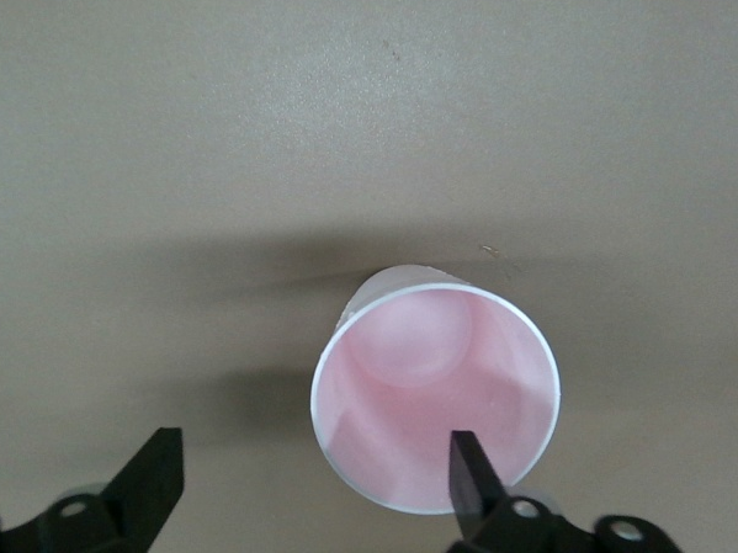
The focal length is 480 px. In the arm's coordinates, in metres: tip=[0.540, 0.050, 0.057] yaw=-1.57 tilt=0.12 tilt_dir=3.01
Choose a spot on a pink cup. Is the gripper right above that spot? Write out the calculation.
Pink cup: at (430, 356)
Spot straight below the gripper: (328, 364)
Gap right in the picture ~ 0.048 m
Gap up in the picture ~ 0.005 m
Picture right, in the arm's axes = (cos(yaw), sin(yaw)) = (cos(-1.57), sin(-1.57)) = (0.001, -1.000)
Picture up, in the arm's axes = (-sin(yaw), cos(yaw)) = (1.000, 0.001)
Move = gap right * picture right + gap up * picture up = 0.048 * (0.001, -1.000) + 0.005 * (1.000, 0.001) = (0.005, -0.048) m
Target = tip + move = (0.540, 0.050) + (0.005, -0.048) = (0.545, 0.002) m
Distance to move = sqrt(0.005**2 + (-0.048)**2) = 0.048 m
Lined up (within 0.02 m)? 0.048 >= 0.02, so no
